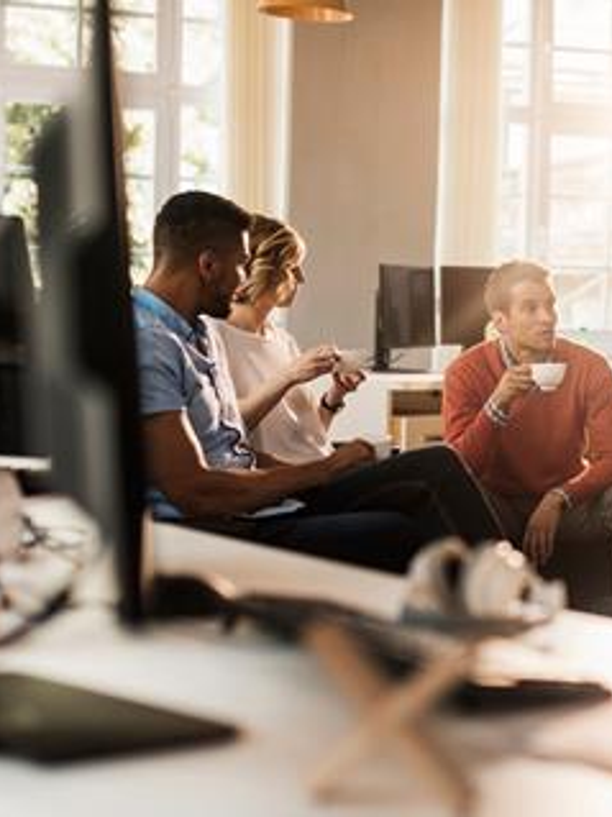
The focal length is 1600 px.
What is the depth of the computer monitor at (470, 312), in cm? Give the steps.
Edge pixels: (466, 266), (466, 347)
True size ≈ 36.1 cm
Apparent size = 347 - 266 = 81 px
Depth = focal length × true size / apparent size = 1600 × 36.1 / 81 = 713.1 cm
